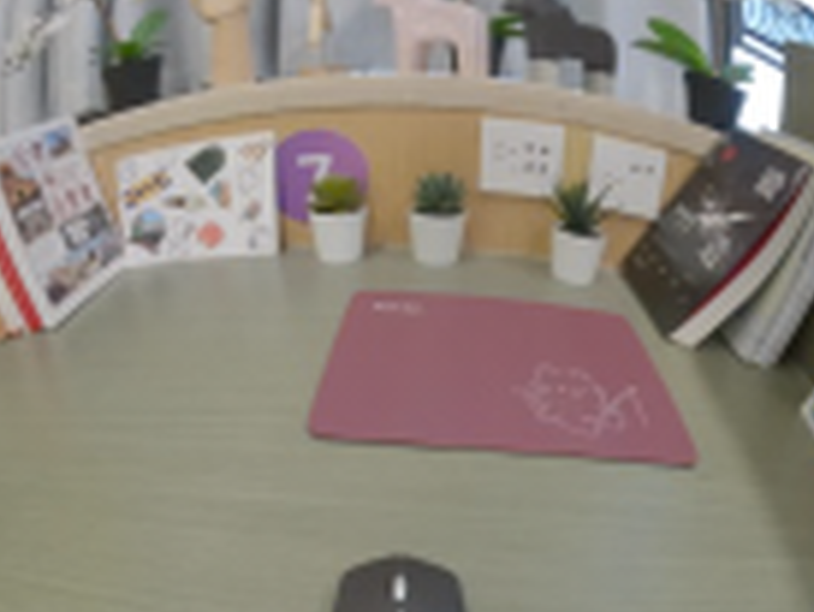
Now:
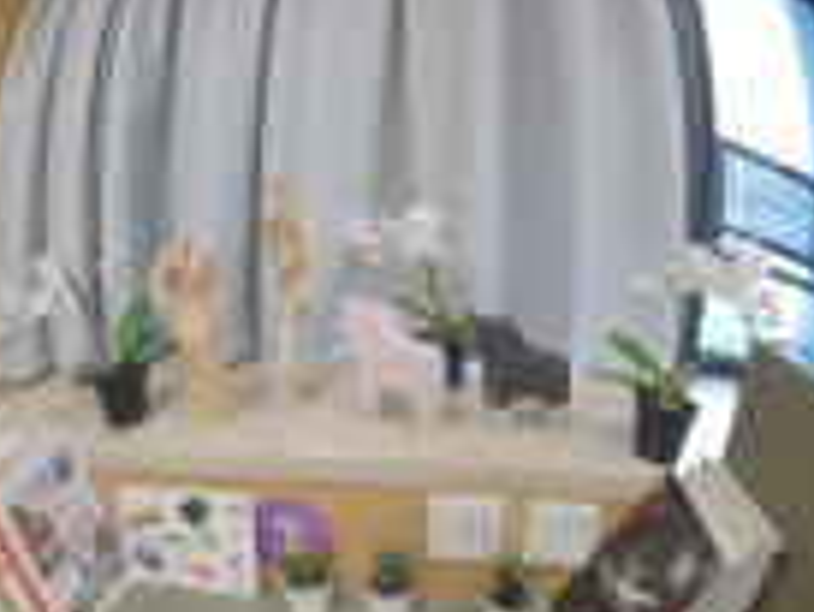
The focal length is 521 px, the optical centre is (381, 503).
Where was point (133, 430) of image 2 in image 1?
[142, 106]
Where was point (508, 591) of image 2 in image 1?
[576, 219]
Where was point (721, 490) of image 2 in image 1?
[787, 141]
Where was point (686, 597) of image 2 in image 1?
[780, 202]
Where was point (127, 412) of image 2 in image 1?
[136, 96]
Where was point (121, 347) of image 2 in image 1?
[137, 38]
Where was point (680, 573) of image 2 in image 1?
[768, 186]
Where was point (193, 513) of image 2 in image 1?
[204, 167]
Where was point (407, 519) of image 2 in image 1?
[455, 147]
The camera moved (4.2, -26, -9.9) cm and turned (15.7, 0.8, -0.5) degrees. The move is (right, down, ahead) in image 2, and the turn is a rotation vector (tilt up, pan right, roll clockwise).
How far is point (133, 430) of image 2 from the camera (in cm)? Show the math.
Same point in image 1: (142, 106)
Lens distortion: too large to triangulate
Depth by eye ≈ 67.1 cm
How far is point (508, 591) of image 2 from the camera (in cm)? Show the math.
Same point in image 1: (576, 219)
Lens distortion: too large to triangulate
Depth by eye ≈ 61.5 cm
